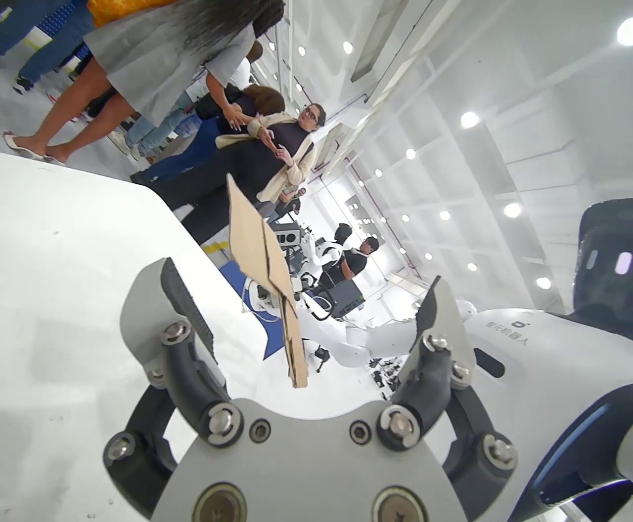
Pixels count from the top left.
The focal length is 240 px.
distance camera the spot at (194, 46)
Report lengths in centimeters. 113.3 centimeters, roughly.
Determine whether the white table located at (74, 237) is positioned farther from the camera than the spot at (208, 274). no
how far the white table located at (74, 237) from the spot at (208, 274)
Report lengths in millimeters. Somewhere around 357 millimeters.
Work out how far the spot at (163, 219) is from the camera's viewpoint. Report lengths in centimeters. 65.1 centimeters, roughly.
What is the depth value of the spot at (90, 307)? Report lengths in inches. About 12.0 inches.
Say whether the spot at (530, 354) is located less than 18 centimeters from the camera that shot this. no
